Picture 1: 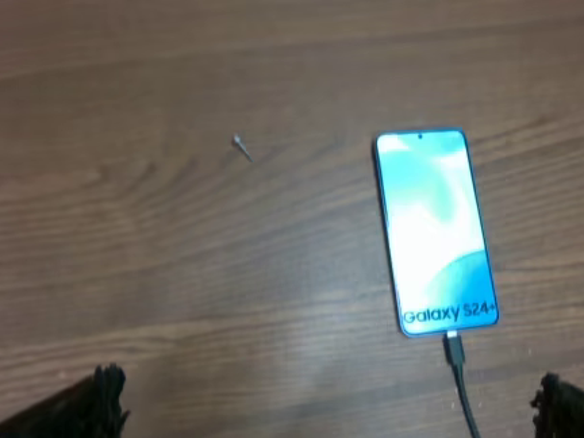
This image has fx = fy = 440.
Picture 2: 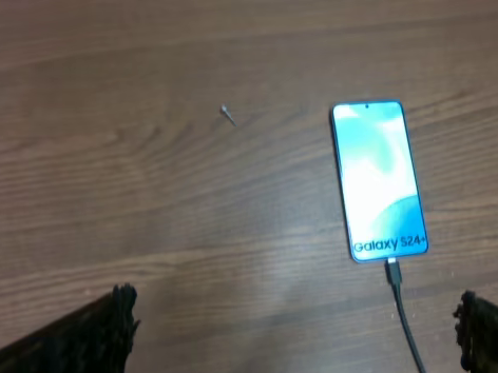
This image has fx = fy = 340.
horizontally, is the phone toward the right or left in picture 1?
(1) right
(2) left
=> 1
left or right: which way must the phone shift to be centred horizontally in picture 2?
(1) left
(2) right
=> 1
